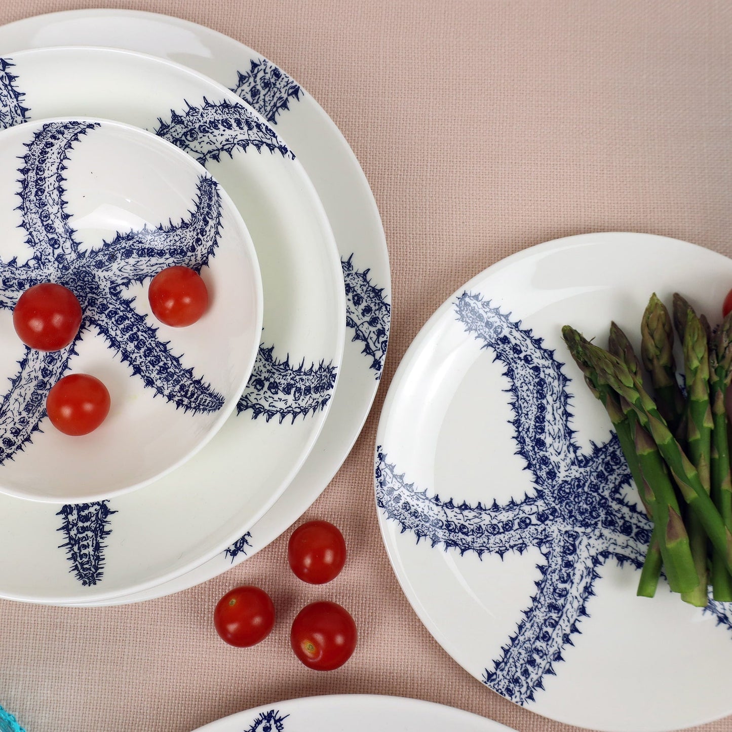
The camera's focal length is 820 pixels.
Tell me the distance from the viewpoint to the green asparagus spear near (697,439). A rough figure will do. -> The distance between the camera and the green asparagus spear near (697,439) comes out to 32cm.
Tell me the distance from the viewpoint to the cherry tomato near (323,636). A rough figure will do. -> From where the picture was taken, the cherry tomato near (323,636) is about 32cm away.
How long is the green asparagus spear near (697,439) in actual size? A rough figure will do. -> The overall length of the green asparagus spear near (697,439) works out to 12cm.
